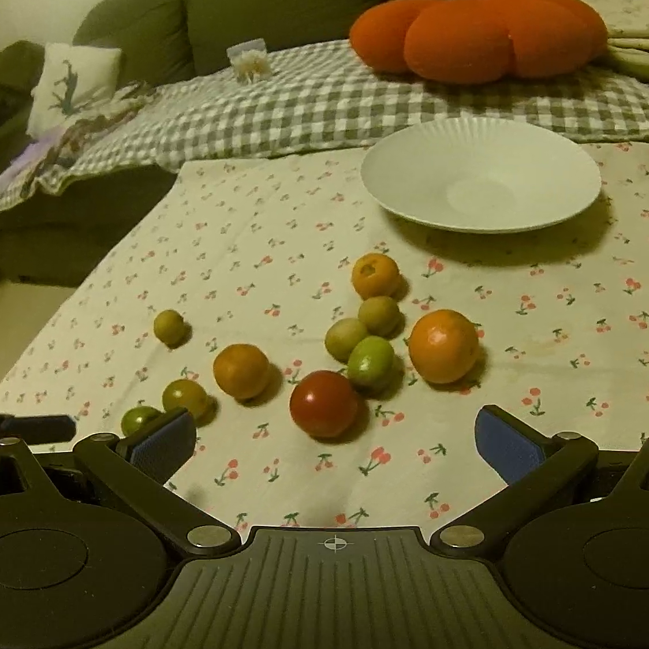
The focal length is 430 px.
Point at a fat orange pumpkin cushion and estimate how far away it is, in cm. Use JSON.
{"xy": [533, 33], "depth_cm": 38.0}
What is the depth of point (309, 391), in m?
0.228
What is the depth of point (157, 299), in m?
0.379
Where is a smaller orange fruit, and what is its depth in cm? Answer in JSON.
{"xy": [376, 276], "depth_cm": 29.4}
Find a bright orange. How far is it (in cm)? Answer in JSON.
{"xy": [443, 344], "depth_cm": 22.8}
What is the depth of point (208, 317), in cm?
34.1
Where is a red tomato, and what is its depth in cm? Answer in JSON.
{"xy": [324, 401], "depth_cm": 22.3}
